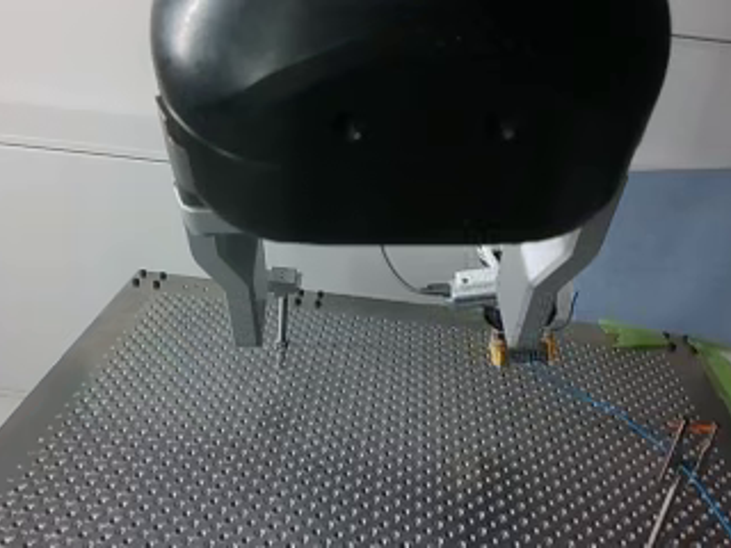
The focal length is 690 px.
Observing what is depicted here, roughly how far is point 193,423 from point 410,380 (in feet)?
0.881

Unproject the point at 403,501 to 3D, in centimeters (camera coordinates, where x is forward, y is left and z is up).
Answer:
(66.7, -3.6, -22.0)

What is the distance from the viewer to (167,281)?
1.018 metres

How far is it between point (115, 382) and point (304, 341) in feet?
0.800

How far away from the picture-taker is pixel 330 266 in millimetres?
1499

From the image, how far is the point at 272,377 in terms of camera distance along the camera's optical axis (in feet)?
2.713

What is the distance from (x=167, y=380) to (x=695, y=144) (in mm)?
1164

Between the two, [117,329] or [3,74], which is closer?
[117,329]

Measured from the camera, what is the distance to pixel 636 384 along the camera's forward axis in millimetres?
895

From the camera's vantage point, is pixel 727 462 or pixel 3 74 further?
pixel 3 74

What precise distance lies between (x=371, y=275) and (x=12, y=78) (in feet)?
3.033

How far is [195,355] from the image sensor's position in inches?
33.62

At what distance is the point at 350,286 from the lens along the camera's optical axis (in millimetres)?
1514

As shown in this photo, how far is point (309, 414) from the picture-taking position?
0.774 meters

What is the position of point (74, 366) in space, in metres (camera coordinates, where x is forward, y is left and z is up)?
(0.810, 0.346, -0.110)

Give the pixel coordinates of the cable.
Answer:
[617, 414]

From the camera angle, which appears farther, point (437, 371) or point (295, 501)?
point (437, 371)

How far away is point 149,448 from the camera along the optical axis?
0.696 metres
